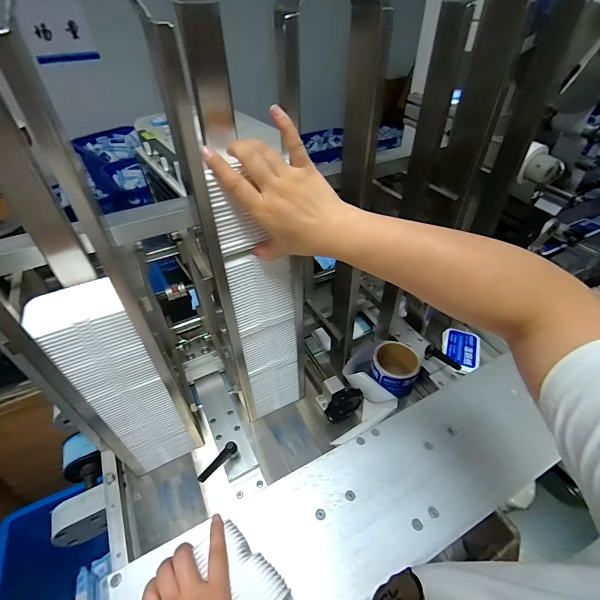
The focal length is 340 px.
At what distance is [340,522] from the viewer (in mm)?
465

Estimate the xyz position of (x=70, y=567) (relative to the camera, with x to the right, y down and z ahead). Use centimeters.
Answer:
(-68.4, 79.8, 100.8)

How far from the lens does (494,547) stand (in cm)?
91.0

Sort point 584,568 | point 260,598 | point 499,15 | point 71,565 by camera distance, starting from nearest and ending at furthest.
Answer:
point 584,568 < point 260,598 < point 499,15 < point 71,565

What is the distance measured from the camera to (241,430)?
56.5 centimetres

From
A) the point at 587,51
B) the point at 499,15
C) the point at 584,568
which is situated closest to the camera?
the point at 584,568

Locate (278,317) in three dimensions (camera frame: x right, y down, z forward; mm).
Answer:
(-32, 26, 495)

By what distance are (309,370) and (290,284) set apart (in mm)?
318

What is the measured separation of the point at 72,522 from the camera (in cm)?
51.9

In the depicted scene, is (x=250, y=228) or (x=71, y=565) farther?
(x=71, y=565)

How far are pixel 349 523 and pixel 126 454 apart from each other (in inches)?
13.33

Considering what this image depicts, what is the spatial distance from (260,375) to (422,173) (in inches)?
15.20

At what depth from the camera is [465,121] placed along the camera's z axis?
0.504 meters

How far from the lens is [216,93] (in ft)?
1.170

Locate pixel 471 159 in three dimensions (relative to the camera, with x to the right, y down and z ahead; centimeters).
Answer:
(25.3, -20.7, 50.0)

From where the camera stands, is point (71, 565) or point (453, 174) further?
point (71, 565)

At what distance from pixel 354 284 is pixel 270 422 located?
0.306m

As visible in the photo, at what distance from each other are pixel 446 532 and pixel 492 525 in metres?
0.698

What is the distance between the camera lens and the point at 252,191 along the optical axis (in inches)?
13.15

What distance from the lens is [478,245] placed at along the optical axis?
304mm

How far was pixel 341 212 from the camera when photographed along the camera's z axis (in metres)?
0.335

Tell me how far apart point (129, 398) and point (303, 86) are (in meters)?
1.834

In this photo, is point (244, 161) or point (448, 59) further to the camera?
point (448, 59)
